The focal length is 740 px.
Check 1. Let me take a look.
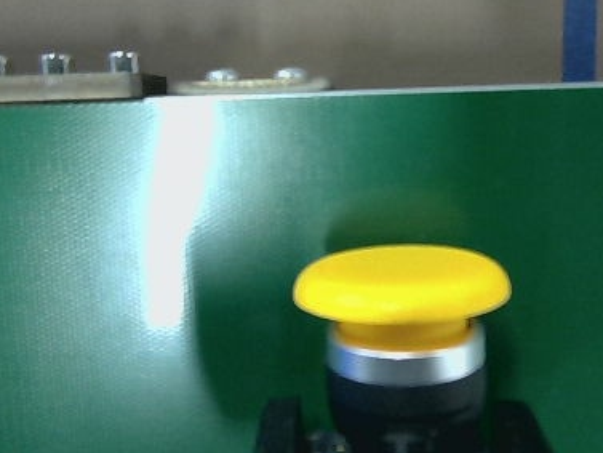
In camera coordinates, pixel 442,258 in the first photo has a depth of 15 cm.
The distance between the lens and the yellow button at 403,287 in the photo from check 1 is 13 cm.
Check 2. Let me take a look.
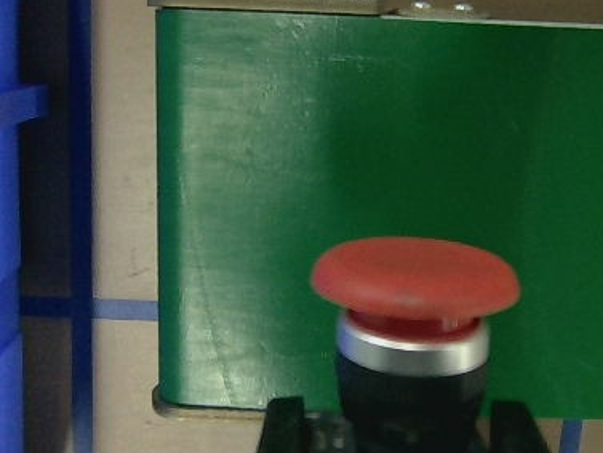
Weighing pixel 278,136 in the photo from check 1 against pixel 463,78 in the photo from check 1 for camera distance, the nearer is pixel 278,136 in the photo from check 1.
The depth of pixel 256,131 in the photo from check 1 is 16 cm.
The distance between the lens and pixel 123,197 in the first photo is 16 cm.
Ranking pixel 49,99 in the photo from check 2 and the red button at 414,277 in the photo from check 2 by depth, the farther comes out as pixel 49,99 in the photo from check 2.
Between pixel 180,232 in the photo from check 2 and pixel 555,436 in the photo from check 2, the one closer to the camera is pixel 180,232 in the photo from check 2.
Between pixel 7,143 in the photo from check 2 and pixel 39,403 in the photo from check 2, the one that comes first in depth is pixel 7,143 in the photo from check 2.
